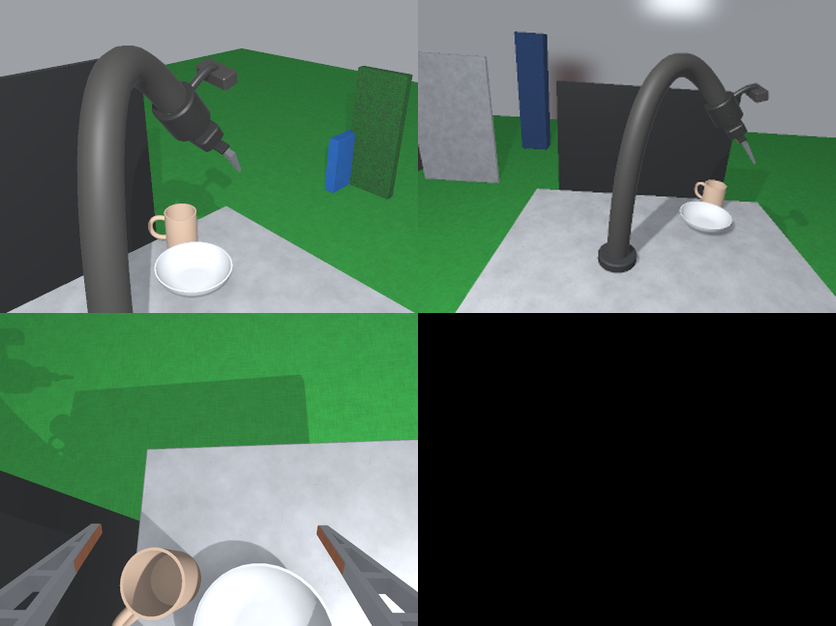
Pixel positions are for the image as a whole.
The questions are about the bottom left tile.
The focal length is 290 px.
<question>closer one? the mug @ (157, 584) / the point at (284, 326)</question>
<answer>The mug @ (157, 584)</answer>
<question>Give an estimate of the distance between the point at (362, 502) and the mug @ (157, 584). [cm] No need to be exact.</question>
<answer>27 cm</answer>
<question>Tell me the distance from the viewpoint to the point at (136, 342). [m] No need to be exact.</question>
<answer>1.61 m</answer>
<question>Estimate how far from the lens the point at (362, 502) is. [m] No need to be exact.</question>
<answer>0.35 m</answer>
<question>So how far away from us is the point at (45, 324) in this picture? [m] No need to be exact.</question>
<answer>1.77 m</answer>
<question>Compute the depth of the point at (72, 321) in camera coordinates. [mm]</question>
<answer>1744 mm</answer>
